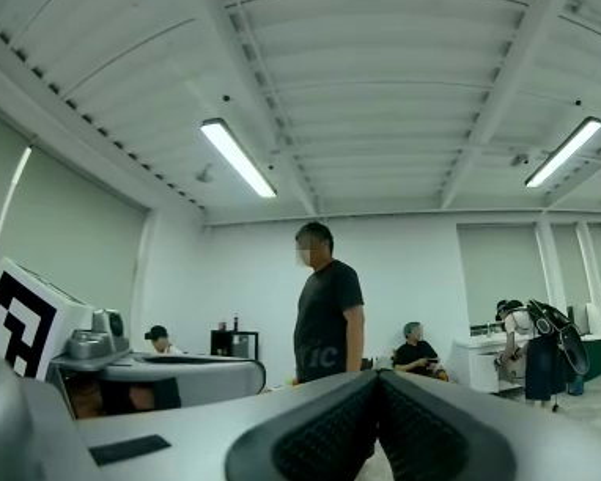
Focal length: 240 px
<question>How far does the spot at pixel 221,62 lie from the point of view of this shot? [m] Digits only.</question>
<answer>1.437</answer>
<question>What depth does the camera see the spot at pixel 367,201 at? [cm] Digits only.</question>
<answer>326.4</answer>
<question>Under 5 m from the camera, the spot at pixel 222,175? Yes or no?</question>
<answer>Yes.</answer>
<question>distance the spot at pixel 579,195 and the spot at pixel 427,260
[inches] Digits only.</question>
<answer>117.6</answer>
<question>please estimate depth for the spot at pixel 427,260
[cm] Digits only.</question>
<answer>291.6</answer>
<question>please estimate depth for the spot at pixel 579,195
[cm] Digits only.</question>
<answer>209.9</answer>
